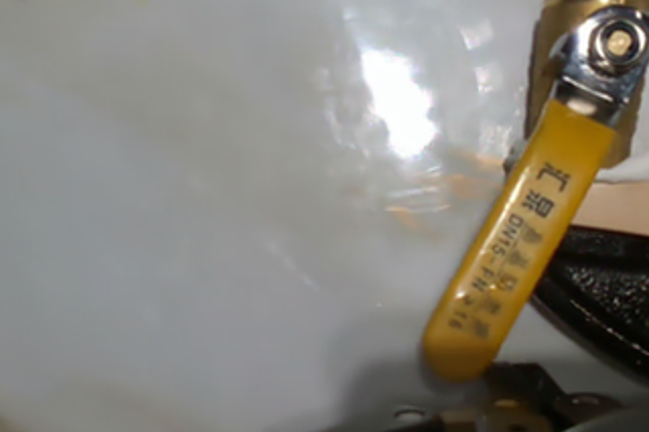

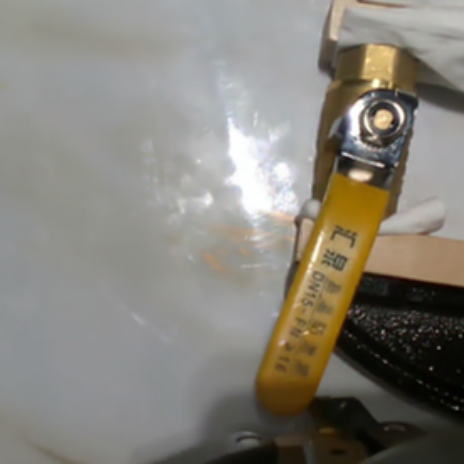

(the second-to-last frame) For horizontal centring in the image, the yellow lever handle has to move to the left.
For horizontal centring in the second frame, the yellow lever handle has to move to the left.
